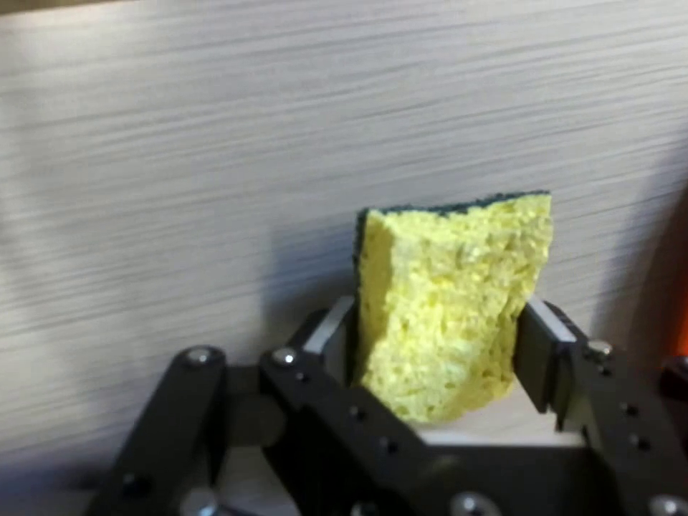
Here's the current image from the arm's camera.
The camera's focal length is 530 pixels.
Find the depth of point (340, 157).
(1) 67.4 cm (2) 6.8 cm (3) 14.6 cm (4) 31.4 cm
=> 3
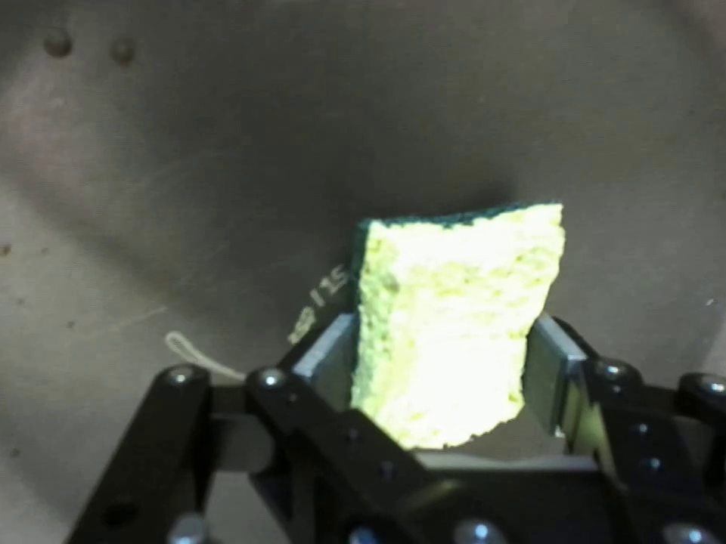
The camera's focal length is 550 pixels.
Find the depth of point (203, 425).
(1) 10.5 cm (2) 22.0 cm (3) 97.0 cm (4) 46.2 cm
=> 1
